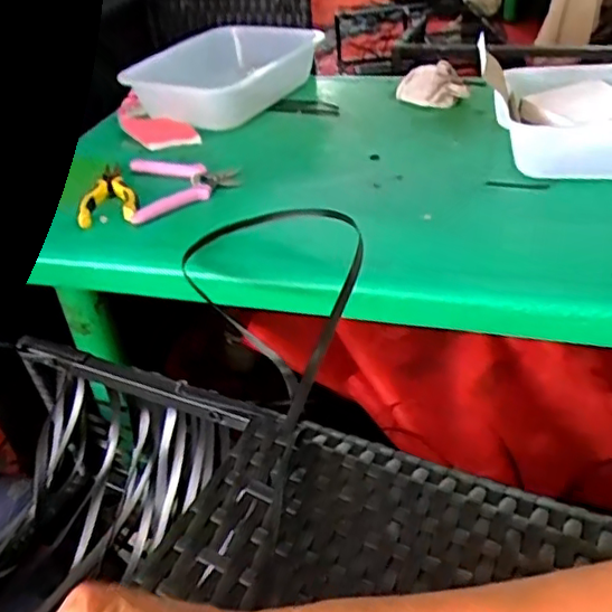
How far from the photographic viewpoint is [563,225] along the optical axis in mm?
662

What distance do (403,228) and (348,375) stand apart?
0.39m

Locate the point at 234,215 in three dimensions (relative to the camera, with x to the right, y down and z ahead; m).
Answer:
(-0.079, -0.099, 0.744)

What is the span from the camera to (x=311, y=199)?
751mm

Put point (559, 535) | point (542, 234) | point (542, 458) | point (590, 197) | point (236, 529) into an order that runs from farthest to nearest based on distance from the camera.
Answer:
point (542, 458)
point (590, 197)
point (542, 234)
point (236, 529)
point (559, 535)

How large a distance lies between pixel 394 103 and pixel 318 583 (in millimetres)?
752

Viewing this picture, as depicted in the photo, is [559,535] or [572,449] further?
[572,449]

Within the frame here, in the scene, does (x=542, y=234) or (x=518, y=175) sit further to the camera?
(x=518, y=175)

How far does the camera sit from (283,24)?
1.11 metres

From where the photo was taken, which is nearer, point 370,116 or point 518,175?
point 518,175

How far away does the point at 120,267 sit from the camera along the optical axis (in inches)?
27.22

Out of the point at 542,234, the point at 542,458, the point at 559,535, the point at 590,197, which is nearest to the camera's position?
the point at 559,535

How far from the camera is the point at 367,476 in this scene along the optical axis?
419 mm

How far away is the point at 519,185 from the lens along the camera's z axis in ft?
2.43

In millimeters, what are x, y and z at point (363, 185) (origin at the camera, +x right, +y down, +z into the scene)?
(65, -137, 769)

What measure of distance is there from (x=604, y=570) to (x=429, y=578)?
11.8 centimetres

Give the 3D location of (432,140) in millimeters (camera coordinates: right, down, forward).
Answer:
(161, -210, 862)

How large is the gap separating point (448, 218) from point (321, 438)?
0.33 metres

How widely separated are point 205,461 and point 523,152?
0.47 m

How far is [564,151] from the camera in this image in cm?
72.0

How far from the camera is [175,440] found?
0.56 meters

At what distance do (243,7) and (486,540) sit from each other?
3.217 feet

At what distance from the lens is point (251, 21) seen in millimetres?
1129
